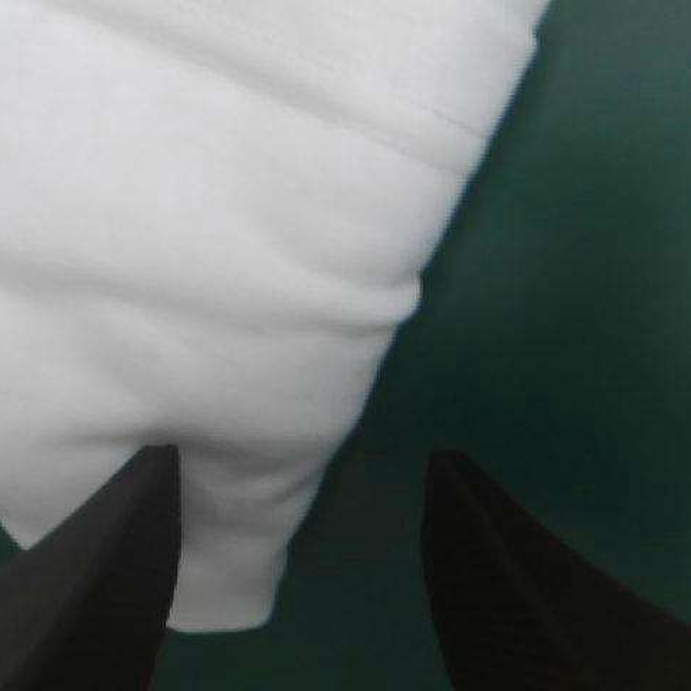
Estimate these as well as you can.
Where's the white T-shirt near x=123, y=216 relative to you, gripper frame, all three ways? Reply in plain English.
Along the gripper's own axes, the white T-shirt near x=123, y=216 is offset from the fingertips by 2.8 centimeters to the left, 4.8 centimeters up and 0.7 centimeters forward.
